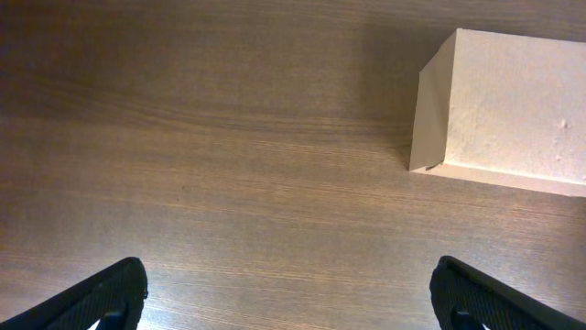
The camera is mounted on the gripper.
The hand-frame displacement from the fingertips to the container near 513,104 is 0.20 m right, 0.00 m up and 0.20 m forward.
